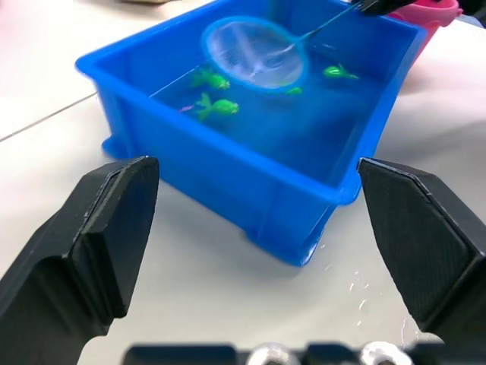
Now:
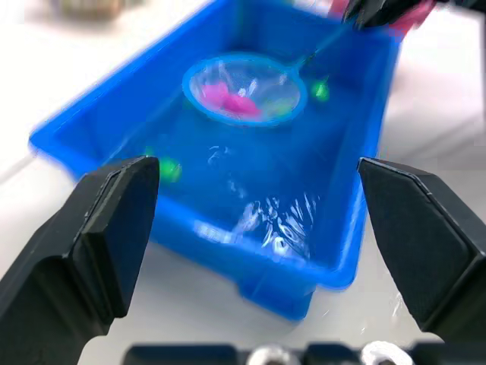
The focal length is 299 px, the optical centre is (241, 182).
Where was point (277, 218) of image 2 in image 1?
moved
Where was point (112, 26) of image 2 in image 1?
[158, 10]
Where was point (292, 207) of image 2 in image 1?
moved
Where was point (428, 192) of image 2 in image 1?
on the gripper
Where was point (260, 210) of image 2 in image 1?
moved
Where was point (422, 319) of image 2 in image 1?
on the gripper
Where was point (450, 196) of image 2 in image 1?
on the gripper
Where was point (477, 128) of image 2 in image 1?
out of view
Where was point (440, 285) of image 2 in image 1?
on the gripper
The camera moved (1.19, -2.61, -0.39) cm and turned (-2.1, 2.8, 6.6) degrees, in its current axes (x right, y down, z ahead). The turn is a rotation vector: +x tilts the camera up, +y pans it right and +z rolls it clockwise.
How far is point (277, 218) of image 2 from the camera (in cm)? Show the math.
In image 1: it moved, so can't triangulate
Estimated depth: about 21.8 cm
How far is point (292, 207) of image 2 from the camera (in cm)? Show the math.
In image 1: it moved, so can't triangulate
Estimated depth: about 22.5 cm
